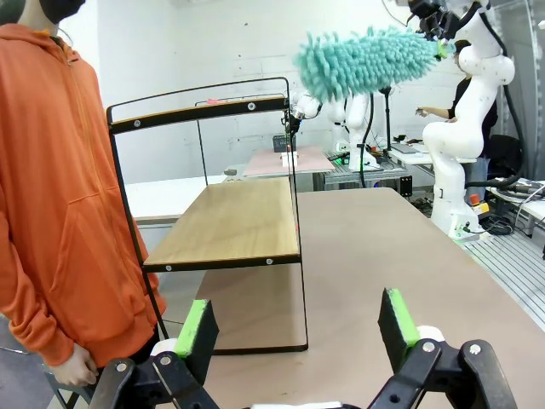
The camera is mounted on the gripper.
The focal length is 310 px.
Find the depth of the surface at (311, 13). [feet]

10.5 ft

Which one is farther, camera-wise: the surface at (235, 172) or the surface at (266, 26)?

The surface at (266, 26)

Between the surface at (70, 246) and the surface at (247, 158), how much farther out is the latter (feet)?

10.8 ft

What's the depth to the surface at (13, 286) (feet)?

1.1 ft

Quick one: depth of the surface at (447, 25) (feet)?

1.5 ft

Length of the straight line joining the surface at (13, 286) and the surface at (247, 158) (feet)?

11.4 ft

